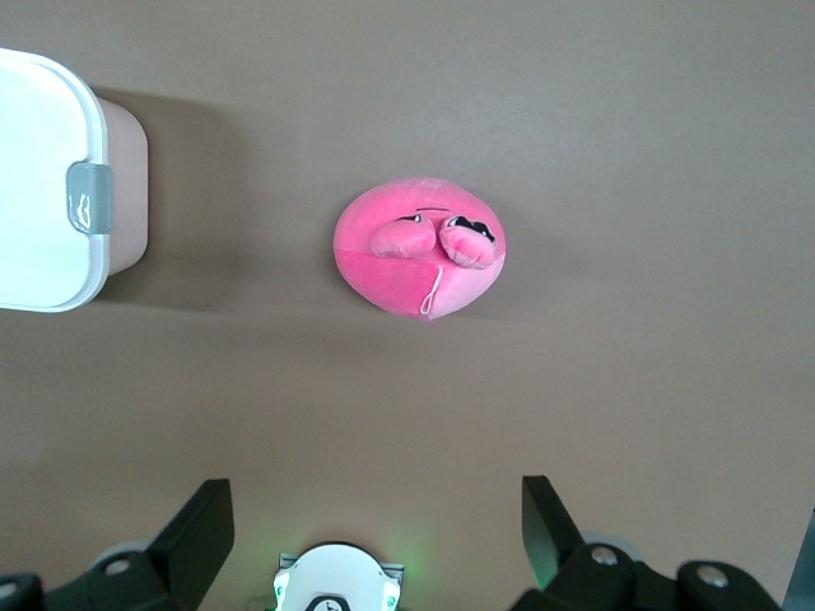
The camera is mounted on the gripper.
Q1. wrist cam: the toy at column 420, row 245 above or below the jaws' center line, how far
(A) 8 centimetres up
(B) 8 centimetres down
A1. (A)

Q2. Depth to the toy at column 420, row 245, please.
(A) 43 centimetres
(B) 86 centimetres
A2. (A)

Q3. left or right of the jaws: the toy at column 420, row 245
(A) right
(B) left
A3. (A)

